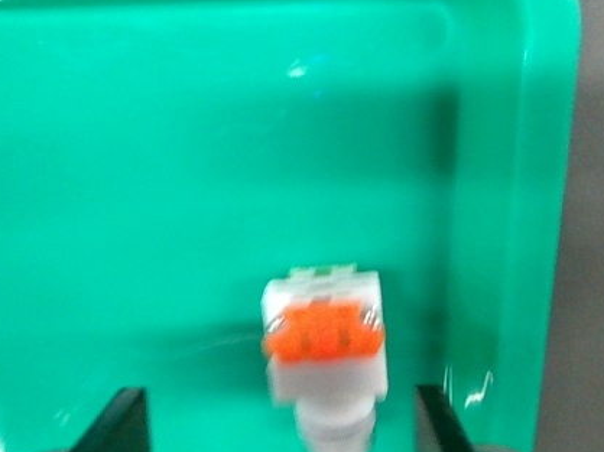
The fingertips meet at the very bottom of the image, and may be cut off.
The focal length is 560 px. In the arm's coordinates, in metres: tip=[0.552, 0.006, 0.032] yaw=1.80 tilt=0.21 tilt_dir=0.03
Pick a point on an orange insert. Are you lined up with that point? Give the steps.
Orange insert: pixel (321, 329)
Going straight down, the gripper lands at: (286, 408)
Error right in the image: about 0.011 m
Error up in the image: about 0.027 m
Image right, in the arm's axes = (cos(yaw), sin(yaw)) = (cos(1.80), sin(1.80)) = (-0.227, 0.974)
Image up, in the arm's axes = (-sin(yaw), cos(yaw)) = (-0.974, -0.227)
Move = error right * image right + error up * image up = 0.011 * (-0.227, 0.974) + 0.027 * (-0.974, -0.227) = (-0.029, 0.005) m
New position = tip + move = (0.552, 0.006) + (-0.029, 0.005) = (0.523, 0.011) m
Length of the move = sqrt((-0.029)^2 + 0.005^2) = 0.029 m
Lined up (within 0.02 m)? 0.029 >= 0.02, so no
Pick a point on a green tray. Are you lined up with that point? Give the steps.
Green tray: pixel (137, 106)
Going straight down, the gripper lands at: (286, 408)
Error right in the image: about -0.045 m
Error up in the image: about 0.092 m
Image right, in the arm's axes = (cos(yaw), sin(yaw)) = (cos(1.80), sin(1.80)) = (-0.227, 0.974)
Image up, in the arm's axes = (-sin(yaw), cos(yaw)) = (-0.974, -0.227)
Move = error right * image right + error up * image up = -0.045 * (-0.227, 0.974) + 0.092 * (-0.974, -0.227) = (-0.079, -0.065) m
New position = tip + move = (0.552, 0.006) + (-0.079, -0.065) = (0.473, -0.059) m
Length of the move = sqrt((-0.079)^2 + (-0.065)^2) = 0.102 m
Lined up (within 0.02 m)? 0.102 >= 0.02, so no
